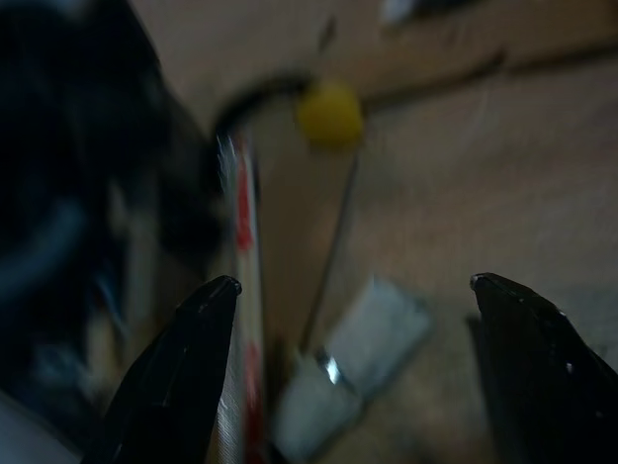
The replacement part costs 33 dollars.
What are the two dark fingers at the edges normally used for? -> Gripping objects
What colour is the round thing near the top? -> The round thing is yellow.
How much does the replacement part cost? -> 33 dollars
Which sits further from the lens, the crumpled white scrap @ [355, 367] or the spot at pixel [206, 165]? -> spot at pixel [206, 165]
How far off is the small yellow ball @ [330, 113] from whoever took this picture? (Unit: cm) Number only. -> 18.3
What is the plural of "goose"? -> Geese
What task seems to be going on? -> Picking up a small item
